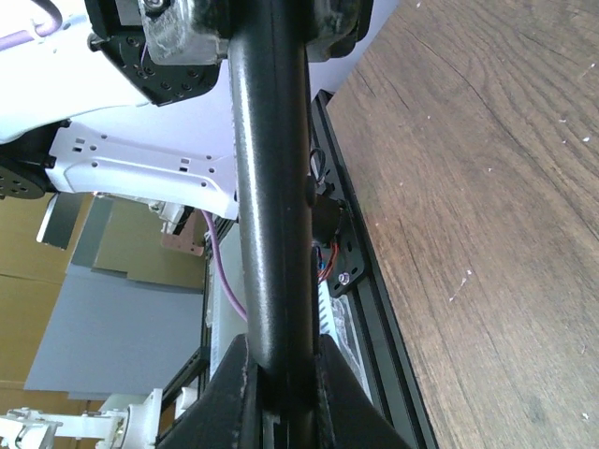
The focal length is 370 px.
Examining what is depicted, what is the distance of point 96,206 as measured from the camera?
3.62m

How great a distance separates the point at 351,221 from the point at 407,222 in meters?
0.09

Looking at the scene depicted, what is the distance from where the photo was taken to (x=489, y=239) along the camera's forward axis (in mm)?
302

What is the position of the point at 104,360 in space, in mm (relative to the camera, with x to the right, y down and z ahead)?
(-1580, 1113, 2956)

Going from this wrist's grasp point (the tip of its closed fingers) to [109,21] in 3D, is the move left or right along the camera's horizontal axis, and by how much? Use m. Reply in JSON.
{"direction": "left", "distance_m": 0.066}

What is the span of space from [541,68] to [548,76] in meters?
0.01

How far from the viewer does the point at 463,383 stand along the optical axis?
28.6 cm

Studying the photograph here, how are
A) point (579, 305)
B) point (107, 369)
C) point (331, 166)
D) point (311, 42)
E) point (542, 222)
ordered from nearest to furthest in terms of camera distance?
1. point (311, 42)
2. point (579, 305)
3. point (542, 222)
4. point (331, 166)
5. point (107, 369)

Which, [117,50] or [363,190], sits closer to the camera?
[117,50]

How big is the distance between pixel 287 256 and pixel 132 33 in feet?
0.37

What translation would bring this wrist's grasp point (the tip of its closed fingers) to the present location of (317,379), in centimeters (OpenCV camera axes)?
(0.2, -0.4, -2.3)

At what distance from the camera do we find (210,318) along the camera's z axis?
2.829ft

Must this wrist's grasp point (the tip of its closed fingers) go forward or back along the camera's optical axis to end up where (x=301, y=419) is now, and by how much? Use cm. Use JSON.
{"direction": "back", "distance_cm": 1.9}

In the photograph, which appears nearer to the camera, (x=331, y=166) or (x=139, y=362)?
(x=331, y=166)

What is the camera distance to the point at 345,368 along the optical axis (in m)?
0.07

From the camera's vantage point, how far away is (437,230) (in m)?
0.35

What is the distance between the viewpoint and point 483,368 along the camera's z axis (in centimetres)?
27.6

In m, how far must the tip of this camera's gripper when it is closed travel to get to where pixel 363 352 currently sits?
0.32

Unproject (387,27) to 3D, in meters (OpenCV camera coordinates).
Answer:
(0.133, -0.293, 0.540)

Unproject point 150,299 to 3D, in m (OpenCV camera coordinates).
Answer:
(-1.380, 0.706, 3.404)

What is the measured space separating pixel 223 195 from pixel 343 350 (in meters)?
0.22

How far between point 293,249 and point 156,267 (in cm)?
375.9

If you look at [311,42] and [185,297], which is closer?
[311,42]

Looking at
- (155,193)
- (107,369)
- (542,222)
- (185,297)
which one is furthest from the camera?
(185,297)

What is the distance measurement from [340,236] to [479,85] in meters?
0.23

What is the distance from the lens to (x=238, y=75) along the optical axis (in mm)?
61

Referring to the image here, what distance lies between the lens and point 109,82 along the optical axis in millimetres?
254
